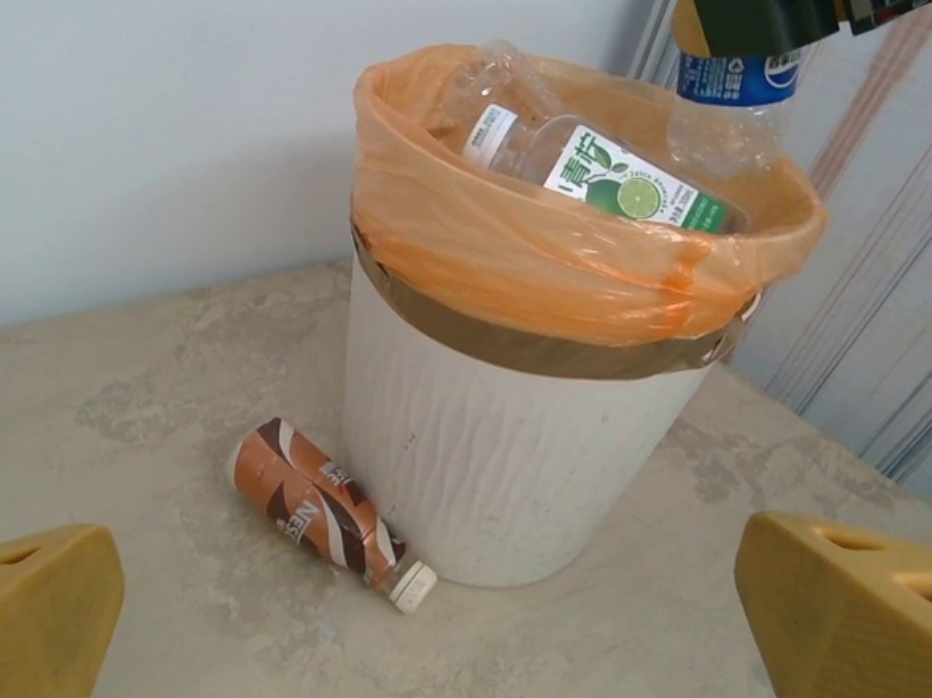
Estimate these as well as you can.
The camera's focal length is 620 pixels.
If the brown-labelled bottle at 321,506 slid a bit leftward in the camera's view, would the room between it and the gripper become larger or smaller? larger
Would telling the robot to swing its gripper rightward in the camera frame send it away from it or toward it, with respect to the brown-labelled bottle at 321,506? away from it
